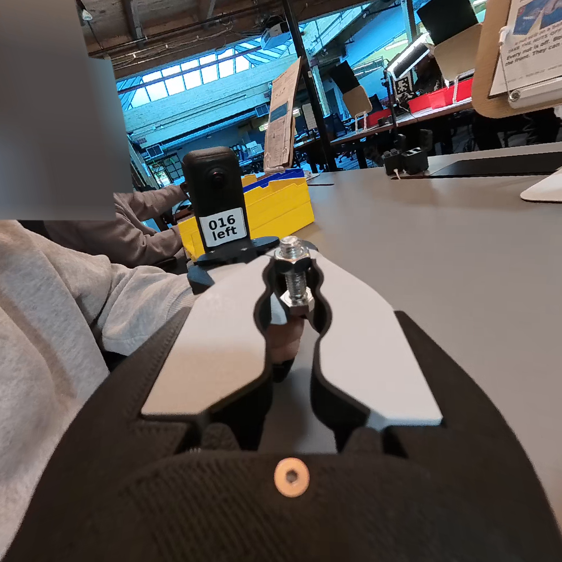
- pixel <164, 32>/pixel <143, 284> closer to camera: pixel <143, 284>
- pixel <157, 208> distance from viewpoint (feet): 4.5
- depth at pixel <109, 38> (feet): 15.5
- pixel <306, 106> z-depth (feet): 12.5
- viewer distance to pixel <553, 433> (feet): 0.5
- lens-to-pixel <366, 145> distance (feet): 8.9
